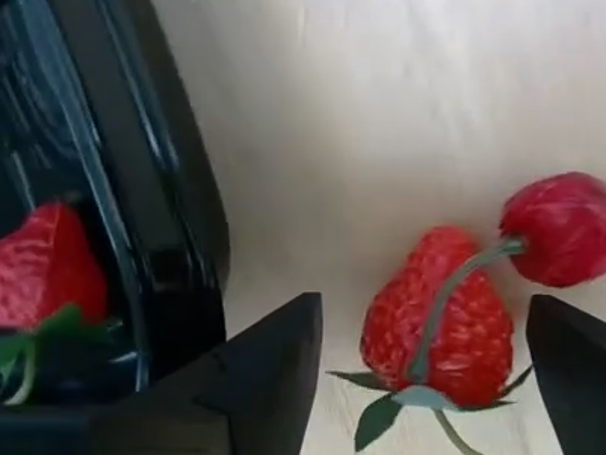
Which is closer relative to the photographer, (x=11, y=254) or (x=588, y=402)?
(x=588, y=402)

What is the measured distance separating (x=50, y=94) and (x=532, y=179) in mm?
120

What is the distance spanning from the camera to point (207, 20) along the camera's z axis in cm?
11.6

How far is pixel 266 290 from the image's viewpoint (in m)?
0.125

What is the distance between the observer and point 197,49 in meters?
0.118

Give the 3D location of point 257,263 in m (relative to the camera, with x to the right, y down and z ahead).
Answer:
(-0.011, 0.009, 0.124)

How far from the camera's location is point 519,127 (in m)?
0.094

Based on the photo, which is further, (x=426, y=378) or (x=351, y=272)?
(x=351, y=272)

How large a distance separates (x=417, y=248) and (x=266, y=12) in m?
0.061

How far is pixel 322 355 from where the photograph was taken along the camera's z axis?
0.123m

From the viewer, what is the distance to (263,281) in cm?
12.5

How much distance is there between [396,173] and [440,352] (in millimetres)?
40

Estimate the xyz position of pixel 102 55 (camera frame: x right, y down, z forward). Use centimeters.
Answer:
(-3.0, -2.6, 7.9)

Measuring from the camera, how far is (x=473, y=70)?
0.096 m

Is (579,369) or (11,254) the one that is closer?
(579,369)

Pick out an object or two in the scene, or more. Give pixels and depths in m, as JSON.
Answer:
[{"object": "small red cherry", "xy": [565, 229], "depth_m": 0.085}, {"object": "strawberry", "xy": [439, 319], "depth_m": 0.089}]

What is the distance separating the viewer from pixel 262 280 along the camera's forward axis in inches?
4.90

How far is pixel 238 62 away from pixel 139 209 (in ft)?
0.164
